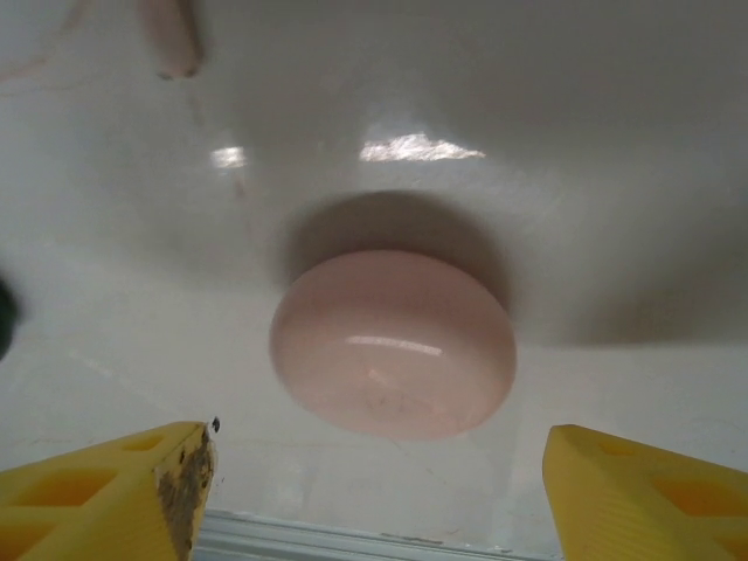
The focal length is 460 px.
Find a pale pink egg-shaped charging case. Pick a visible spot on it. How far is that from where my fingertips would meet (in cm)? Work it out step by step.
Where the fingertips would meet: at (378, 445), depth ~ 9.4 cm
Pale pink egg-shaped charging case: at (393, 345), depth ~ 7.9 cm
Forward = object depth - fingertip depth = 7.9 - 9.4 = -1.5 cm
Right of the fingertips ~ 0.2 cm
Down from the fingertips ~ -2.3 cm
Straight-line distance = sqrt(forward**2 + right**2 + down**2) = sqrt((-1.5)**2 + 0.2**2 + (-2.3)**2) = 2.8 cm
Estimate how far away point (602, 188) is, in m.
0.07
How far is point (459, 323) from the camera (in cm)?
7.9
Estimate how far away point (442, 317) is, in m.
0.08
